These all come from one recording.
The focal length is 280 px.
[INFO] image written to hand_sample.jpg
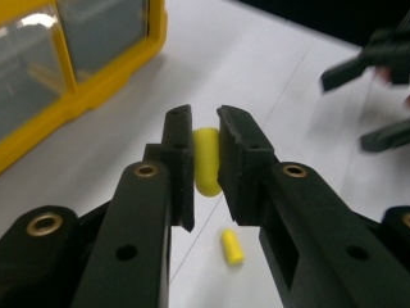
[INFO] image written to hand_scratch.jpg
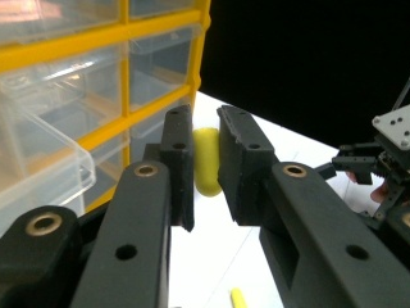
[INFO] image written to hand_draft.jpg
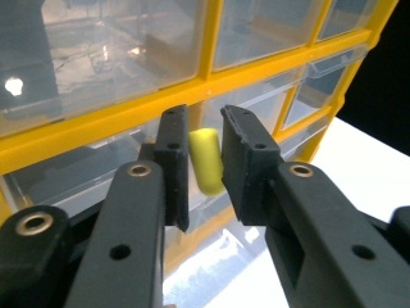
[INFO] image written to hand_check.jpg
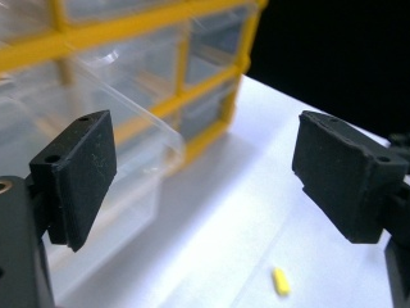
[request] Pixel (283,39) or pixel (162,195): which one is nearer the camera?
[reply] pixel (162,195)
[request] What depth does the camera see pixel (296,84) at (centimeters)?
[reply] around 109.4 centimeters
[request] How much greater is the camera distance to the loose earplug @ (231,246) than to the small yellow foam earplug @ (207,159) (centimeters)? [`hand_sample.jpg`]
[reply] around 10.9 centimeters
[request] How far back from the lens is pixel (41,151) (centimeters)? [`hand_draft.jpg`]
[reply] around 11.5 centimeters
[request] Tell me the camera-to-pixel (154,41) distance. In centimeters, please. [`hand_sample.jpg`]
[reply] around 31.6 centimeters
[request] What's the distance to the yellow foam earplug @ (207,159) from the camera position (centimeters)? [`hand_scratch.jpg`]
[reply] around 10.2 centimeters
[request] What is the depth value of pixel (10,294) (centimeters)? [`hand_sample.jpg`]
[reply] around 4.1 centimeters
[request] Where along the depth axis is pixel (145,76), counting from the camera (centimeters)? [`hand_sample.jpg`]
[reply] around 31.4 centimeters
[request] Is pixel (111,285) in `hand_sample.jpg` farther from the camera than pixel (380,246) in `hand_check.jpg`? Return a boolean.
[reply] false
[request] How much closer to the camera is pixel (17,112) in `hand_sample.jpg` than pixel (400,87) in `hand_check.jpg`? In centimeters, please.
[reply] 71.6 centimeters
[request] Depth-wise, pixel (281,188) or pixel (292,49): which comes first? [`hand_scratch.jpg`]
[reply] pixel (281,188)
